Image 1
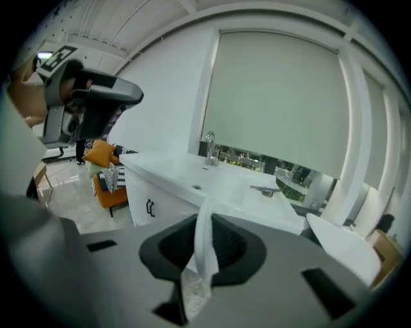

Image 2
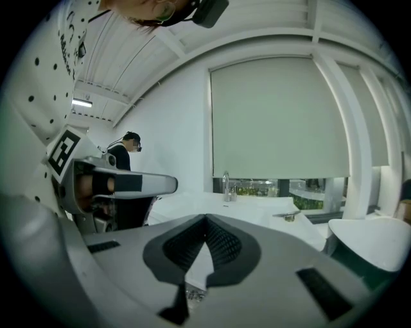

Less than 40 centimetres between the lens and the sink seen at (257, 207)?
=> No
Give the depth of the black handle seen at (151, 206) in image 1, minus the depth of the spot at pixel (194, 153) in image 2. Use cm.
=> -49.1
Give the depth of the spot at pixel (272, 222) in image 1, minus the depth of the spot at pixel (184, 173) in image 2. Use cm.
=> -80.7
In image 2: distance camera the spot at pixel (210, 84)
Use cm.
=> 110.6
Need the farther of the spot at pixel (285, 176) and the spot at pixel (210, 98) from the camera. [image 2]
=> spot at pixel (210, 98)
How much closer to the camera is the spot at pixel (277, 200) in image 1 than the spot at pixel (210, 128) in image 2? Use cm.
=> 70.7
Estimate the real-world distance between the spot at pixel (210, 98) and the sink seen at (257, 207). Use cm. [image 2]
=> 130.4
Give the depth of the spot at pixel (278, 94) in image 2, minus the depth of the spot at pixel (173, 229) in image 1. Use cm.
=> 66.4
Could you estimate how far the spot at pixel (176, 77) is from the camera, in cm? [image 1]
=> 78.7
